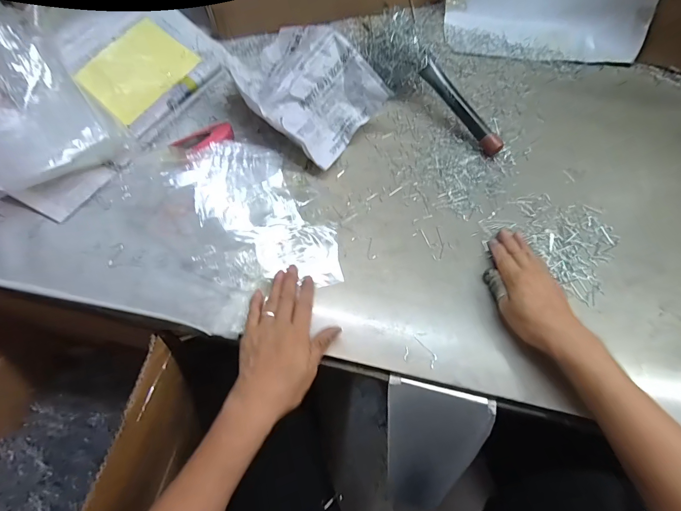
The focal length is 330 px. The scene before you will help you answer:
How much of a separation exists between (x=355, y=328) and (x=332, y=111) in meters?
0.356

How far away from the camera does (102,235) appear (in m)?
0.440

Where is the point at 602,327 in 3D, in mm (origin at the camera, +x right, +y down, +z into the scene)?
(319, 88, 406)

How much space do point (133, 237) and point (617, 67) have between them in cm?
95.7

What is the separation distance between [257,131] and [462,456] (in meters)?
0.560

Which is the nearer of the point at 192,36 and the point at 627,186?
the point at 627,186

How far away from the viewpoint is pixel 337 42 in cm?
52.1

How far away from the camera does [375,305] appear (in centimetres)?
41.3

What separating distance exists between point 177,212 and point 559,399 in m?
0.520

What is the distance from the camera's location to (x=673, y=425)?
29.6 cm

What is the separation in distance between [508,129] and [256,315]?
1.727ft

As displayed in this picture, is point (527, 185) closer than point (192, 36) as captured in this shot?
Yes

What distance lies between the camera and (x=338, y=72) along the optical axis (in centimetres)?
53.2

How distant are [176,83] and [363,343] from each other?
0.541 m

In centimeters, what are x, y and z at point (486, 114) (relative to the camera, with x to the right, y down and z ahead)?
(26.4, -25.5, 60.1)

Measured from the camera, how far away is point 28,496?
510 millimetres

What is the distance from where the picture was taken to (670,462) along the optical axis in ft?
0.923

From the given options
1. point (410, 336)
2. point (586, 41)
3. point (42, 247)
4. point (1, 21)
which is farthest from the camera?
point (586, 41)

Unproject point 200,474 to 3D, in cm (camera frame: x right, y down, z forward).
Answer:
(-12.5, 19.6, 29.8)

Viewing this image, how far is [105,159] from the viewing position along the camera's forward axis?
0.511m

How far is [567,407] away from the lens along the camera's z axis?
1.136ft

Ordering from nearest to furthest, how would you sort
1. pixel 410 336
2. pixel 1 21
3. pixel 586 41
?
pixel 410 336
pixel 1 21
pixel 586 41

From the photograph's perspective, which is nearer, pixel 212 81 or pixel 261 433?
pixel 261 433
